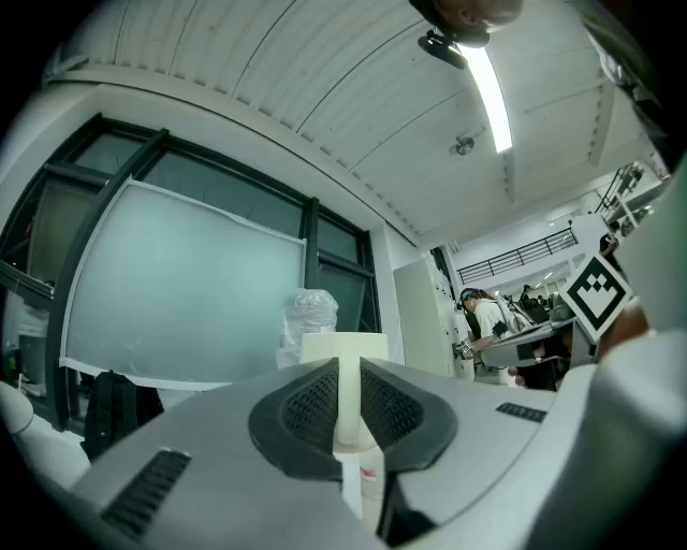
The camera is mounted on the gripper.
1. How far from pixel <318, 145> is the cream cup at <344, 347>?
approximately 200 cm
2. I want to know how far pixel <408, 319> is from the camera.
approximately 160 cm
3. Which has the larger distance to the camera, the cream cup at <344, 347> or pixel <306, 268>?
pixel <306, 268>
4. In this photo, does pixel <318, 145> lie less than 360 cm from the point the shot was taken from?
yes
